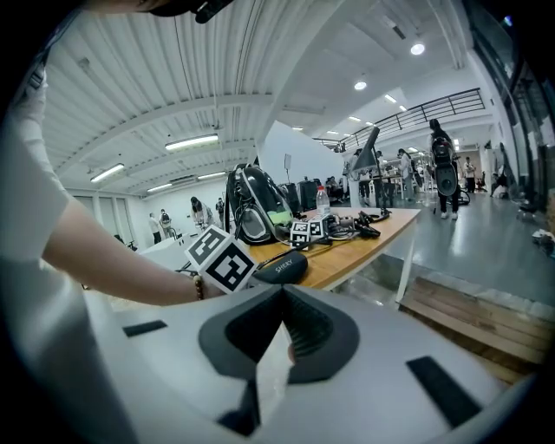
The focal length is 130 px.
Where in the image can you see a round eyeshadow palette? I can't tell, because I don't see any round eyeshadow palette.
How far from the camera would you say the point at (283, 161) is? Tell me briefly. Somewhere near 371 centimeters.
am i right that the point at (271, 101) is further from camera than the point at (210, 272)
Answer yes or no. yes
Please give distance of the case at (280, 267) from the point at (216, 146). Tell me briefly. Just about 417 centimeters.
